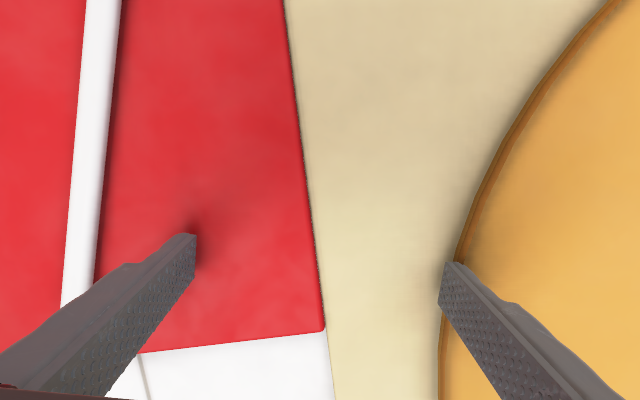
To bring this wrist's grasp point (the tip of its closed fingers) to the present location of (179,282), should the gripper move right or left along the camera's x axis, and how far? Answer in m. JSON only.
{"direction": "left", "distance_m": 0.063}

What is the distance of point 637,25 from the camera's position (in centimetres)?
17.8

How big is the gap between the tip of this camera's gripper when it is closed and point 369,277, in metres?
0.03

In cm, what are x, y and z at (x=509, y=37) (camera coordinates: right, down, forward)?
(9.2, -7.9, 19.1)

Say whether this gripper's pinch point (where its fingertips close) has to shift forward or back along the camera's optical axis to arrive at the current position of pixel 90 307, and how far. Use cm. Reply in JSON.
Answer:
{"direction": "back", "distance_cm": 8.6}

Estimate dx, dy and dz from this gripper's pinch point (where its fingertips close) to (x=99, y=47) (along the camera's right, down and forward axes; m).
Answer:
(-0.099, -0.105, -0.028)

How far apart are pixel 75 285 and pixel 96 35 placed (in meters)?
0.12

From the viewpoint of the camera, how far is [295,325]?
0.22 meters

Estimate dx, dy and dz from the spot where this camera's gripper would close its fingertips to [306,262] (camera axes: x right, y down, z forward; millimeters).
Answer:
(-7, -3, 5)

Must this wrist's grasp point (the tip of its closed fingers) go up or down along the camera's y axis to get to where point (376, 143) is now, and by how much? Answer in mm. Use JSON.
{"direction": "up", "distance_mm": 65}

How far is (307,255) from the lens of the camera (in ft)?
0.69

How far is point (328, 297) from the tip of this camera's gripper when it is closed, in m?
0.02

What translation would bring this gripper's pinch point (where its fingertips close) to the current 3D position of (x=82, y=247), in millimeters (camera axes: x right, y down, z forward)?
(-118, -13, -9)

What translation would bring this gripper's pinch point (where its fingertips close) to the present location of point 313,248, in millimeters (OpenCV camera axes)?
(-3, -10, 5)

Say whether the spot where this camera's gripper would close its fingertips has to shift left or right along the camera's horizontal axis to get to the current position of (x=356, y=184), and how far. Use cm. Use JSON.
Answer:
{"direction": "right", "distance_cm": 1.9}

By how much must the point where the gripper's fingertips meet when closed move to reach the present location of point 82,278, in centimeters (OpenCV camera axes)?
(-12.0, 0.4, -0.5)

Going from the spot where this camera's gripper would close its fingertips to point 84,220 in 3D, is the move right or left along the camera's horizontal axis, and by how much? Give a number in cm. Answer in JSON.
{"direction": "left", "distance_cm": 11.5}

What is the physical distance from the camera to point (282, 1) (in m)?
0.19
